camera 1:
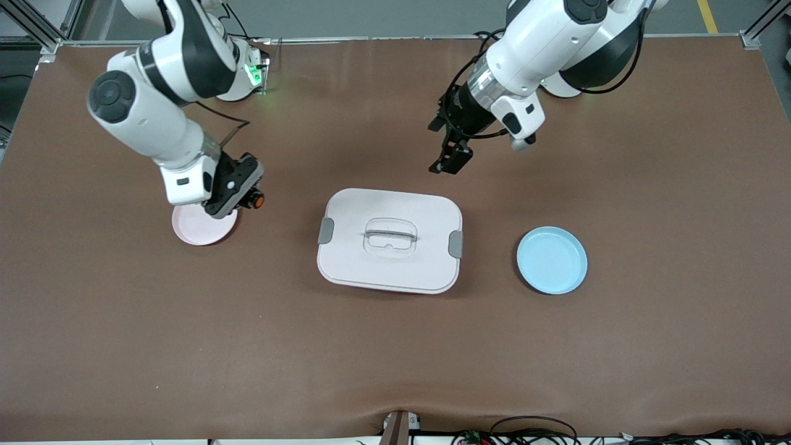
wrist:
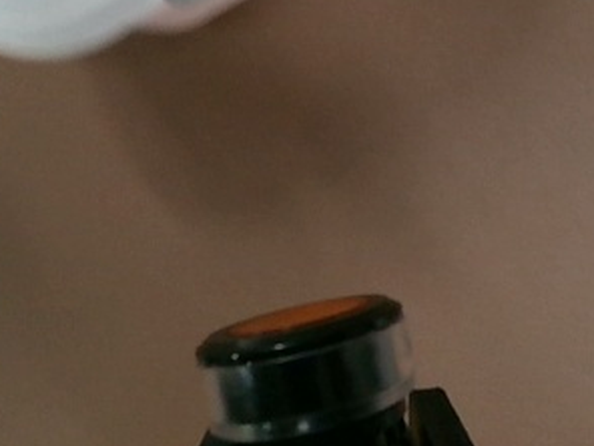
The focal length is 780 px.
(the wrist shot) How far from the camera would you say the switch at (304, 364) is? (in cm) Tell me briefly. Maybe 12.1 cm.
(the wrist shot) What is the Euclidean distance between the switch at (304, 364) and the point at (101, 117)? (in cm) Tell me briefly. About 36.1 cm apart.
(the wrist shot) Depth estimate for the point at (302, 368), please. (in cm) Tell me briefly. Looks like 12.1 cm.
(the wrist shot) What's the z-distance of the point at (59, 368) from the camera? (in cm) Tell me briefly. Estimated at 47.6 cm.
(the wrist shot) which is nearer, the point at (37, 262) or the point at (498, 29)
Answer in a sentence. Pretty sure it's the point at (498, 29).
